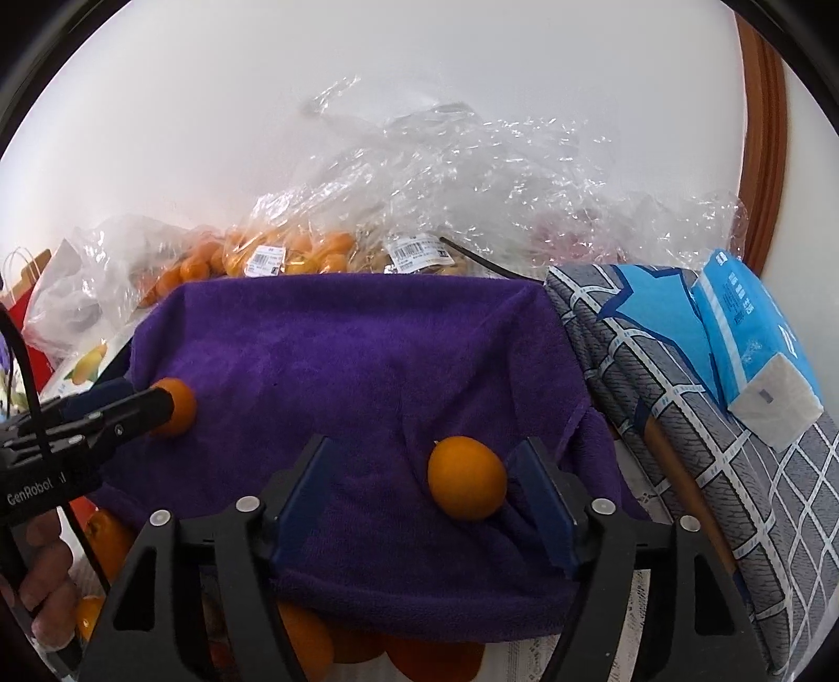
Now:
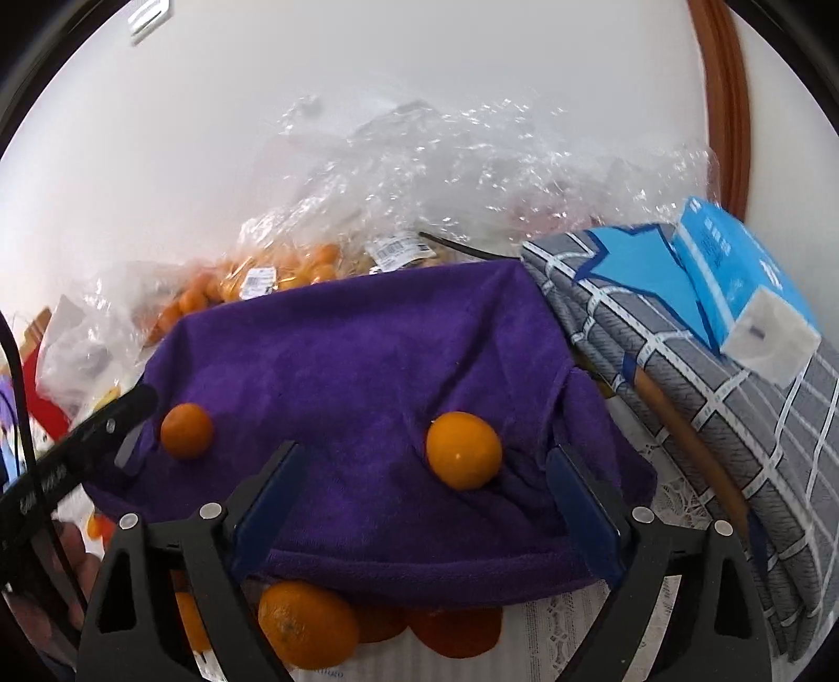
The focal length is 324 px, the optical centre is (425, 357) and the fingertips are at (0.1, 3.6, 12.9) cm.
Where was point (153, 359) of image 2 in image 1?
[145, 323]
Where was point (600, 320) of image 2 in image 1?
[619, 361]
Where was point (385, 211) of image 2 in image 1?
[408, 209]
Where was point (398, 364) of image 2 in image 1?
[404, 373]
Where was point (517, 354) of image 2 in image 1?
[530, 383]
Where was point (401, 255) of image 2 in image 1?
[419, 258]
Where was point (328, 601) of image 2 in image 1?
[304, 619]
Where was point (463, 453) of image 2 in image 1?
[465, 480]
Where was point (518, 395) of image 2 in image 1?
[527, 426]
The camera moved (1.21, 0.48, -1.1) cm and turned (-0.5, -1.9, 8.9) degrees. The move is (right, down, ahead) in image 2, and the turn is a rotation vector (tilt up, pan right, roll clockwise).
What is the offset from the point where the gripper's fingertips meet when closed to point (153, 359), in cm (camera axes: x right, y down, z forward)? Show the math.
Same point in image 1: (145, 323)
Lens distortion: too large to triangulate
Depth by eye ≈ 21.9 cm
Right of the camera ≈ -25.0 cm
Down from the camera ≈ 0.1 cm
From the fingertips = (right, down, depth) - fingertips = (-25.0, 0.1, 21.9) - (0.1, 3.6, 12.9) = (-25.1, -3.5, 9.0) cm
Would closing now pinch that exact spot? no
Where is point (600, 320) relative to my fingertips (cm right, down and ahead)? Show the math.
Same point in image 1: (619, 361)
Lens distortion: too large to triangulate
Depth by eye ≈ 15.8 cm
Right of the camera ≈ 9.6 cm
Down from the camera ≈ -2.0 cm
From the fingertips = (right, down, depth) - fingertips = (9.6, -2.0, 15.8) - (0.1, 3.6, 12.9) = (9.5, -5.6, 2.9) cm
Would closing now pinch that exact spot? no
